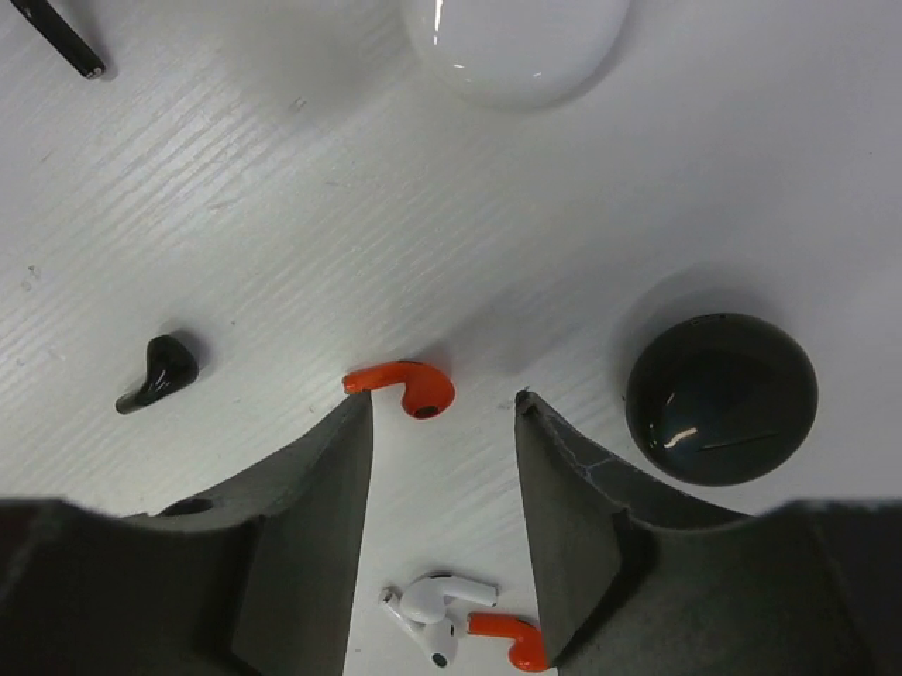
A vertical partition drawn in the image halfway between the small red stemmed plastic earbud at (429, 385) and the glossy black round puck splits the picture in two. Which part holds the small red stemmed plastic earbud at (429, 385): right or left?
Answer:
Left
Taking x as the pixel column, increasing rightward, which object would argmax over x return: the small red stemmed plastic earbud at (429, 385) or the glossy black round puck?
Answer:
The glossy black round puck
